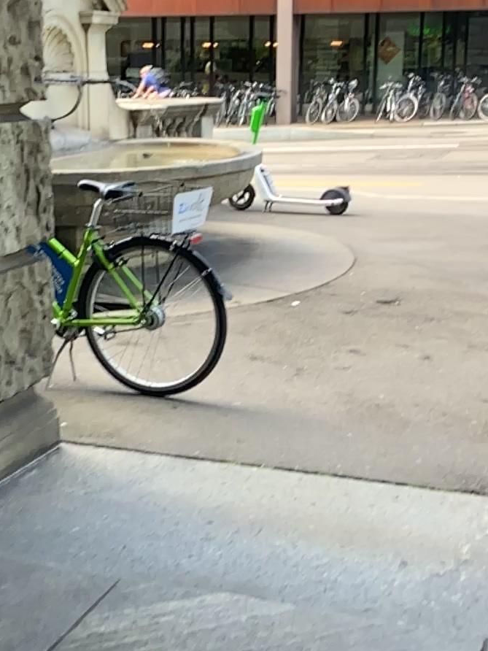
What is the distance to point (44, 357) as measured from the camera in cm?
415

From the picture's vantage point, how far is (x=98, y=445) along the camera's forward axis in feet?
14.4

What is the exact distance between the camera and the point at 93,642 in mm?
2848

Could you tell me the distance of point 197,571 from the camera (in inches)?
128

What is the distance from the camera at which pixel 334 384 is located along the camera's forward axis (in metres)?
5.02

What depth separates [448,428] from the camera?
4526 millimetres
